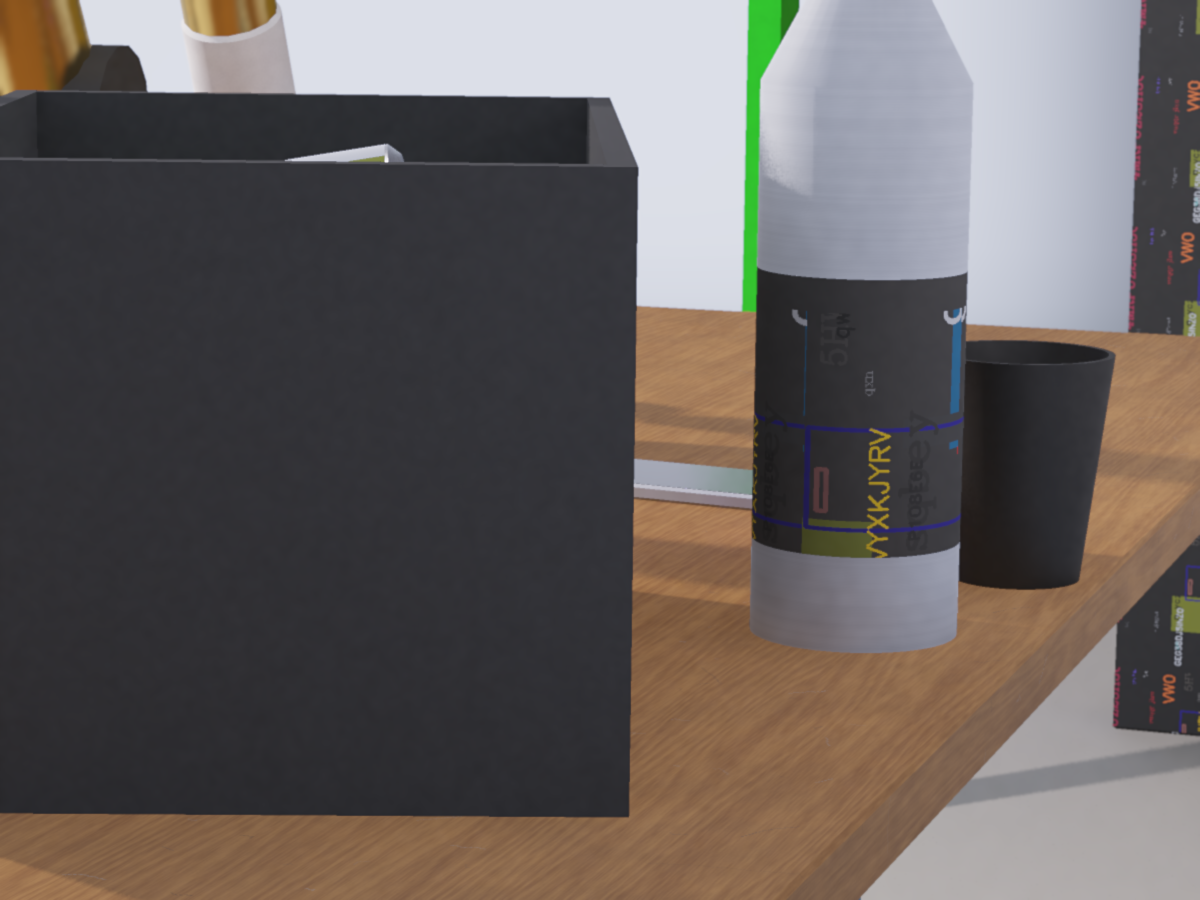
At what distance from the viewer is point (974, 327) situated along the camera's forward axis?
2.433m

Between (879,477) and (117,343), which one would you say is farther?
(879,477)

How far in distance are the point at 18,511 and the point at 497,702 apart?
0.172 meters

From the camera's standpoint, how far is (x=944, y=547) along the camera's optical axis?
4.567 ft

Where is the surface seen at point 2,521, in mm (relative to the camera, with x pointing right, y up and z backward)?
(-198, -24, -1110)

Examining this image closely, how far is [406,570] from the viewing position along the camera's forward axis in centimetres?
111.5

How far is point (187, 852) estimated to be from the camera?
1.084m

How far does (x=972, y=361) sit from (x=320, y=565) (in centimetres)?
46.4

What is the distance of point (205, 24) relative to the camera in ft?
6.366

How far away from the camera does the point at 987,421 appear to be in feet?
4.904

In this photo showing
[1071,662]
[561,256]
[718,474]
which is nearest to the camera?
[561,256]

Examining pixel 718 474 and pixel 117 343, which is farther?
pixel 718 474

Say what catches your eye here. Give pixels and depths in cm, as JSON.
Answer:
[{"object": "cup", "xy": [1029, 460], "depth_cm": 149.5}]

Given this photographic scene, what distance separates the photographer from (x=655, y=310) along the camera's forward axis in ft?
8.228

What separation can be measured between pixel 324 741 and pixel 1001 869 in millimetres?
2649

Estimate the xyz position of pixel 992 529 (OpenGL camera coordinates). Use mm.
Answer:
(177, -36, -1507)

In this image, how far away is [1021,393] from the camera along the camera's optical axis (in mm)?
1486

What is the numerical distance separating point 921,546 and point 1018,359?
0.684ft
